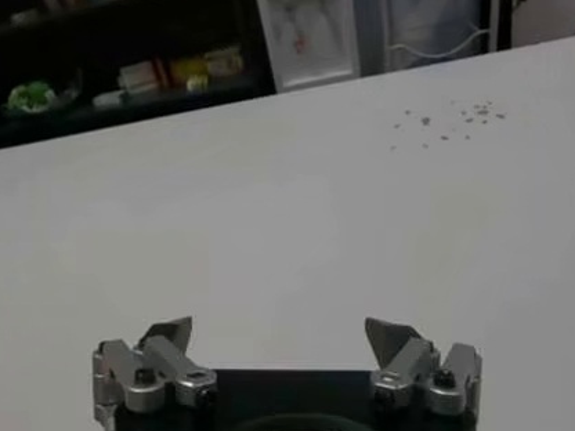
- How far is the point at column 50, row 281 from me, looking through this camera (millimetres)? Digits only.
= 391
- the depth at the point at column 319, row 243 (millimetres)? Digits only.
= 361
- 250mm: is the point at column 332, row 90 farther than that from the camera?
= yes
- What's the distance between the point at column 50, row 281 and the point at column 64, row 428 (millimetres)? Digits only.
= 161
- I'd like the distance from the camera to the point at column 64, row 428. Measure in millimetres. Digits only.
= 268
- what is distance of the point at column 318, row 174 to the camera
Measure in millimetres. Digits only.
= 443
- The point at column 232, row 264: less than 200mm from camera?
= no
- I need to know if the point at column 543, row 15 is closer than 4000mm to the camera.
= yes
